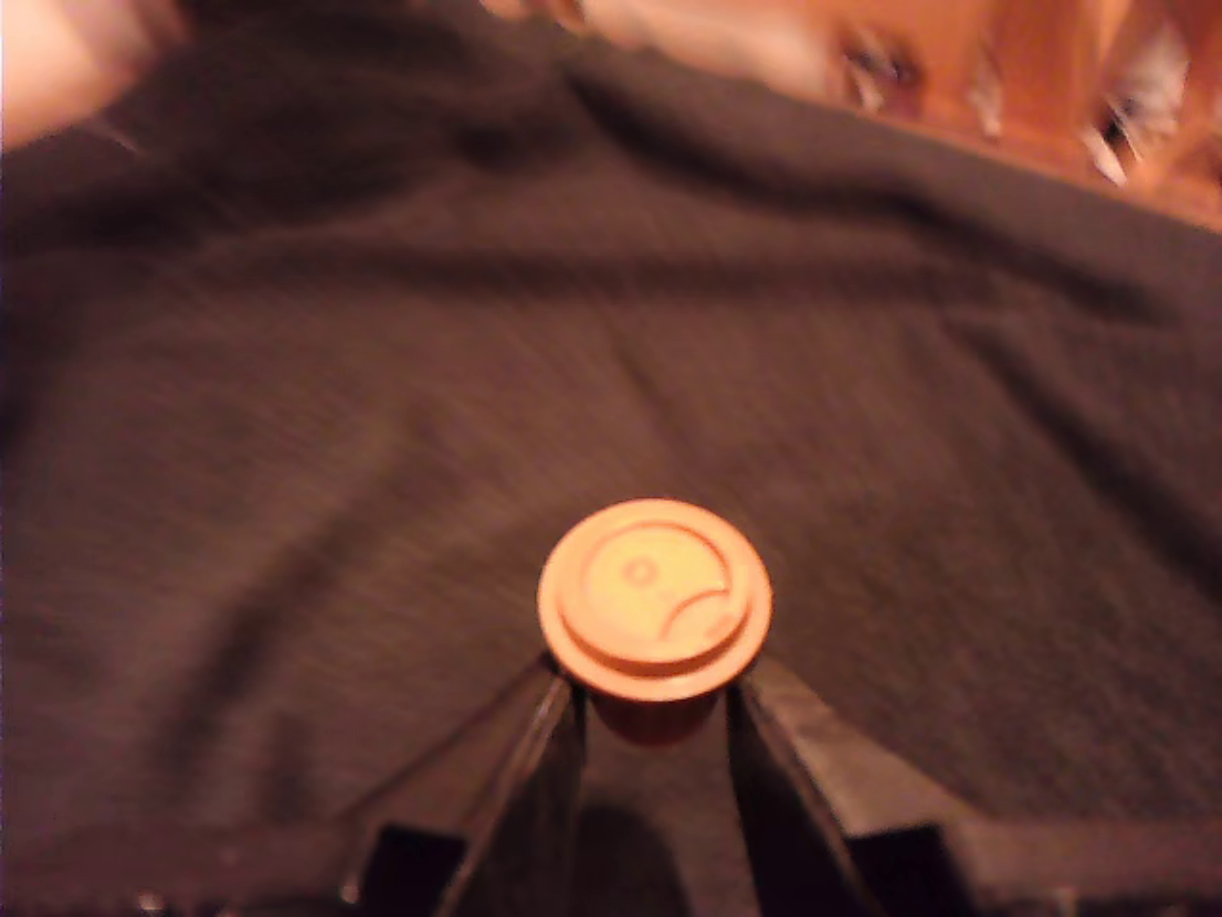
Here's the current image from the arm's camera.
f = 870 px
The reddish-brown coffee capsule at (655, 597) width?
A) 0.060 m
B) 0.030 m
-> B
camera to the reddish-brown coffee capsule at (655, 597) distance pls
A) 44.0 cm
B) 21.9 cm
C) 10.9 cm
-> C
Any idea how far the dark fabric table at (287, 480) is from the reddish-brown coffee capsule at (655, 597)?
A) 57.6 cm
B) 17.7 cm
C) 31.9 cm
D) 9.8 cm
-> B
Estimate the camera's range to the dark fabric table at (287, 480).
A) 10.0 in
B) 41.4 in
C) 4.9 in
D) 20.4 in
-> A
